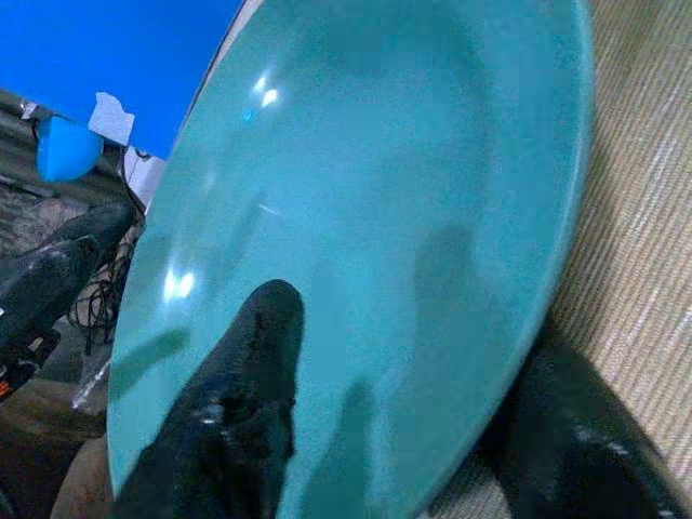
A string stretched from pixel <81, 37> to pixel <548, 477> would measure 40.7 centimeters.
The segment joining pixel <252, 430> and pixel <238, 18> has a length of 40.8 centimeters.
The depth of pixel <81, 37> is 33.4 centimeters.
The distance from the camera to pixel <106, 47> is 34.5 centimeters.
